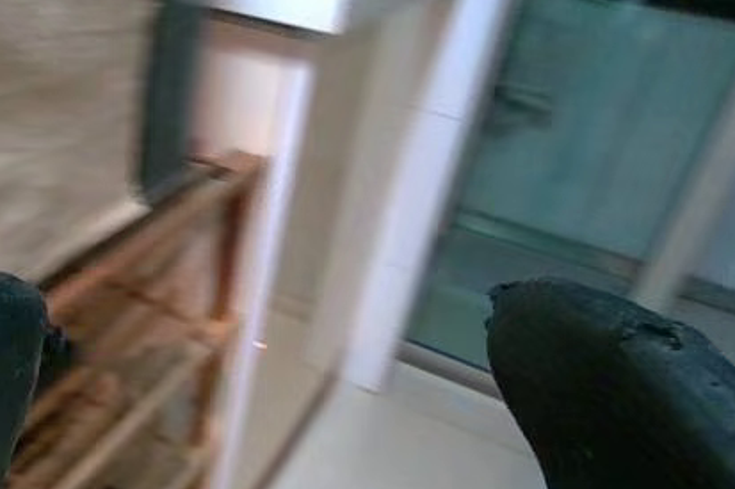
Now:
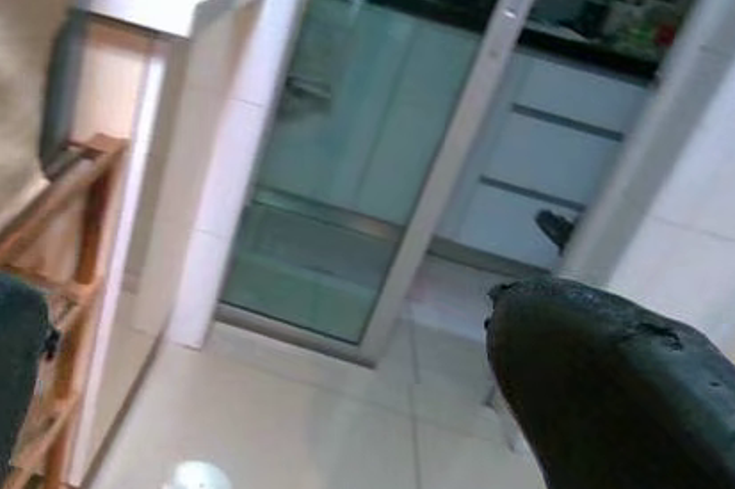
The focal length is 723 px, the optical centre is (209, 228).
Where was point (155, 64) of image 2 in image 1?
[300, 68]
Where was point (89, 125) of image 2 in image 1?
[228, 140]
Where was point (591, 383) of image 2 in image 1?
on the gripper
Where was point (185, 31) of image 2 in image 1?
[331, 25]
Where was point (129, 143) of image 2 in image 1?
[268, 160]
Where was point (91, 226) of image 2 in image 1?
[228, 255]
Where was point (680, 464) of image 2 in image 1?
on the gripper
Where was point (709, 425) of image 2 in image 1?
on the gripper
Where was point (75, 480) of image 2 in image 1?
out of view
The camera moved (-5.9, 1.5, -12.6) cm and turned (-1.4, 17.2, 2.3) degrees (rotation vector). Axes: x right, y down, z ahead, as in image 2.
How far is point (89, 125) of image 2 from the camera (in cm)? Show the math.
Same point in image 1: (228, 140)
Lens distortion: small
With the camera's turn undone = (228, 140) rotated by (1.4, -17.2, -2.3) degrees = (1, 122)
Shift in x = 1 - 89 = -88 px
Pixels from centre = 1 - 209 = -208 px
Depth = (focal length × move right - pixels from centre × move ahead) / shift = (723 × (-5.9) - (-208) × (-12.6)) / (-88) = (-4265.7 - 2620.8) / (-88) = -6886.5 / (-88) = 78.3 cm
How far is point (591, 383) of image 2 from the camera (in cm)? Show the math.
Same point in image 1: it moves with the camera, so can't triangulate
Depth by eye ≈ 7.8 cm
